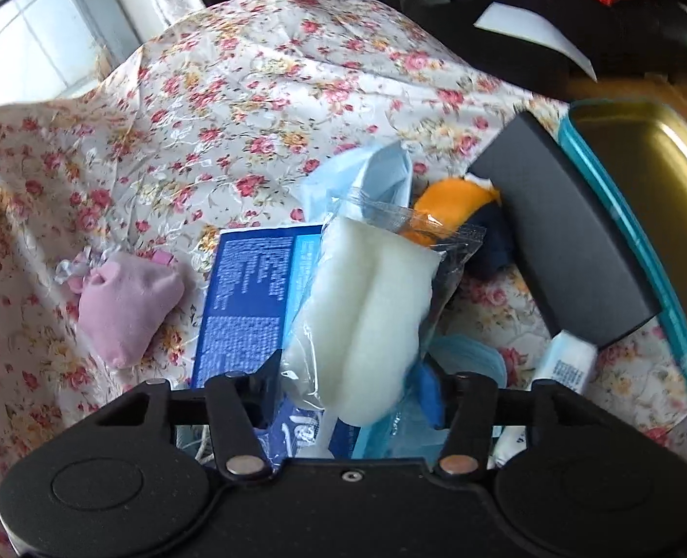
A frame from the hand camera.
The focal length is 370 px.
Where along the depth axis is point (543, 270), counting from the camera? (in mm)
194

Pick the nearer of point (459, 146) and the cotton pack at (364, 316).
cotton pack at (364, 316)

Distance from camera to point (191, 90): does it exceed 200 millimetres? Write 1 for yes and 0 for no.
1

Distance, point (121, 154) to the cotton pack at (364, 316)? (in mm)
345

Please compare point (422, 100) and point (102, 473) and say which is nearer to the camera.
point (102, 473)

